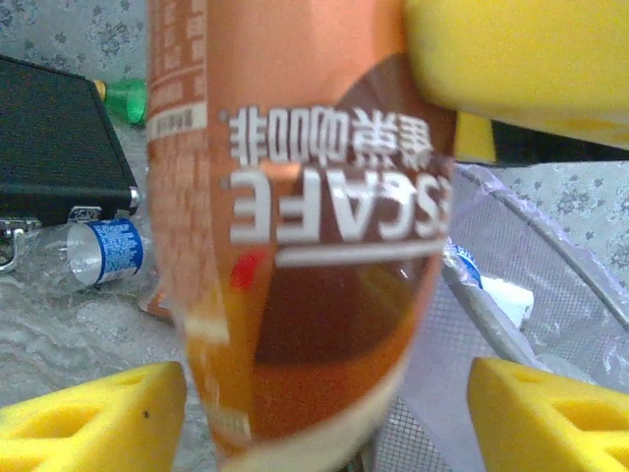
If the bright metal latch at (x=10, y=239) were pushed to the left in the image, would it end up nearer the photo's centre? No
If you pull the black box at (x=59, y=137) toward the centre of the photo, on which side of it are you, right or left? Right
